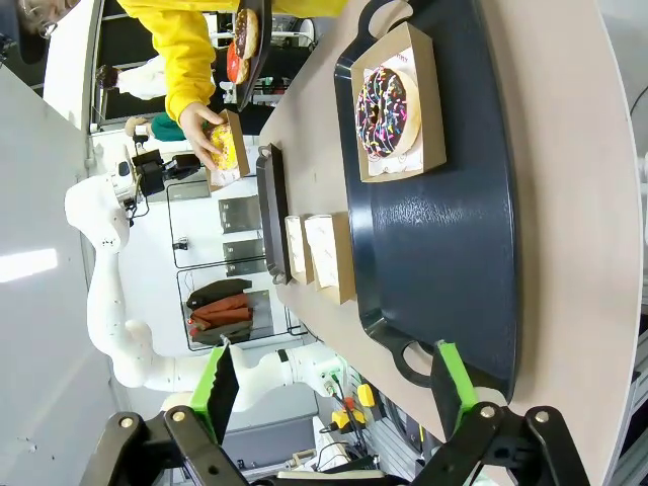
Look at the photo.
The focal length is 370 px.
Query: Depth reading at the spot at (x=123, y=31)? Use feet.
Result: 12.0 ft.
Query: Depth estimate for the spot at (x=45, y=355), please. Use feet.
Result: 7.8 ft.
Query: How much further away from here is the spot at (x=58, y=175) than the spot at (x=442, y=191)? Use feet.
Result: 9.2 ft.
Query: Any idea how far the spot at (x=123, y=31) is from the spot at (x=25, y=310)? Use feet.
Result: 11.9 ft.
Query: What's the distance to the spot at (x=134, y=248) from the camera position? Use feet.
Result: 13.6 ft.
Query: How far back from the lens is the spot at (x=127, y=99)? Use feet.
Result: 13.5 ft.
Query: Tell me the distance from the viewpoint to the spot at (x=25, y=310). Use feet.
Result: 7.3 ft.
